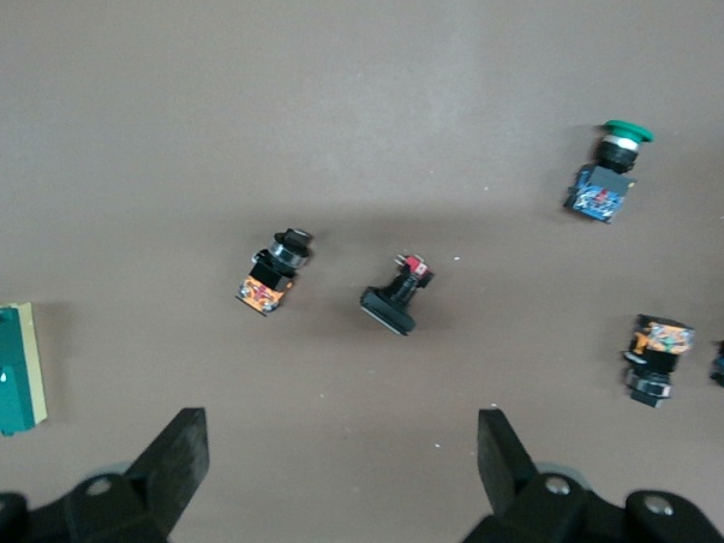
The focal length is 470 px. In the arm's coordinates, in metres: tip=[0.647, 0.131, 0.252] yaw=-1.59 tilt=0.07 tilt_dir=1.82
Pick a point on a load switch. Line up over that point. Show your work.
Load switch: at (9, 370)
Where the gripper would land: (376, 286)
Offset right in the image ≈ -0.339 m
Offset up in the image ≈ -0.078 m
Image right, in the arm's axes = (cos(yaw), sin(yaw)) = (cos(-1.59), sin(-1.59)) = (-0.019, -1.000)
Image up, in the arm's axes = (-sin(yaw), cos(yaw)) = (1.000, -0.019)
Move = offset right * image right + offset up * image up = -0.339 * (-0.019, -1.000) + (-0.078) * (1.000, -0.019) = (-0.072, 0.340) m
Target = tip + move = (0.647, 0.131) + (-0.072, 0.340) = (0.575, 0.471) m
Length of the move = sqrt((-0.072)^2 + 0.340^2) = 0.348 m
Lined up before moving (within 0.02 m)? 0.348 >= 0.02, so no
